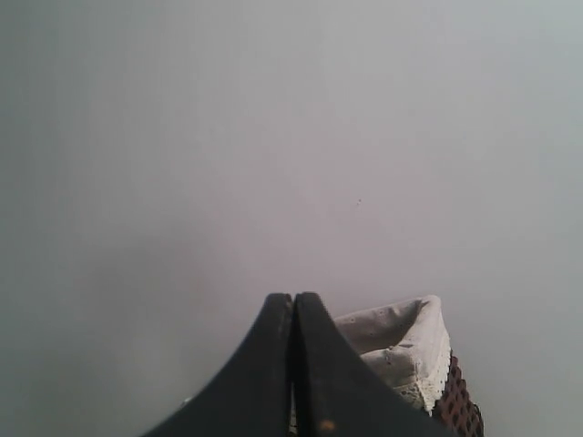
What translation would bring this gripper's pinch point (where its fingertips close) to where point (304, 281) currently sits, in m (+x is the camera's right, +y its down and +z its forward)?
(0.025, 0.109, 0.668)

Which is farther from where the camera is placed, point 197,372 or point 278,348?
point 197,372

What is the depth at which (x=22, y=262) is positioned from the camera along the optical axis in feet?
3.07

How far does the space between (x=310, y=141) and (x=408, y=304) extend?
314 mm

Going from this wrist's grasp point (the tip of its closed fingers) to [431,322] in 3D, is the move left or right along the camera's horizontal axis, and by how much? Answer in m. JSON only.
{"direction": "right", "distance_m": 0.168}

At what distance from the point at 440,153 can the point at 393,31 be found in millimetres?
211

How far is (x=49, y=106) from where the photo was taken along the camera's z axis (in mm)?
902

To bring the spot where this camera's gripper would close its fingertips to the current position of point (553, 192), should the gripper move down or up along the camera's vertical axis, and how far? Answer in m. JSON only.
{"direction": "up", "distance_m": 0.046}

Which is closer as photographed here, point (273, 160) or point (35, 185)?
point (273, 160)

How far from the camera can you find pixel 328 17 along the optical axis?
2.475 ft

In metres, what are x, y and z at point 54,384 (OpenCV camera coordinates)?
(-0.482, 0.377, 0.929)

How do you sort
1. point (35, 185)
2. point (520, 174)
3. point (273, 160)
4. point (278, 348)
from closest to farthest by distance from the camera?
point (278, 348) → point (520, 174) → point (273, 160) → point (35, 185)

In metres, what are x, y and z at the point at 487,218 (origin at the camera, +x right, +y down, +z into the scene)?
(0.308, 0.028, 0.702)

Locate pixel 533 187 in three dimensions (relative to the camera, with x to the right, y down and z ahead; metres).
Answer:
(0.366, -0.020, 0.681)

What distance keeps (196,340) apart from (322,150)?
42.5 cm

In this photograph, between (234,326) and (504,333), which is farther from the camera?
(234,326)

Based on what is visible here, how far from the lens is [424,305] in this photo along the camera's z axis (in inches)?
24.34

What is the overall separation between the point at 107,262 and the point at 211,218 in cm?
23.9

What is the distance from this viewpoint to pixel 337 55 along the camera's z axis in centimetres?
75.5

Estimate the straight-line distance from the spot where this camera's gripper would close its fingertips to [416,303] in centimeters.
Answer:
55.9

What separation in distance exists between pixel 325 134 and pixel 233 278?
12.17 inches

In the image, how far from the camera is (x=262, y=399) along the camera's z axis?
7.1 cm

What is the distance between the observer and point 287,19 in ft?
2.54

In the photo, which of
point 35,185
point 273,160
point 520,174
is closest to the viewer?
point 520,174

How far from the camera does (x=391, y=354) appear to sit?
43.5 centimetres

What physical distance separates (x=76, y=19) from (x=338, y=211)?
63.1 centimetres

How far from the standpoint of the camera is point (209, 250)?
83.4 centimetres
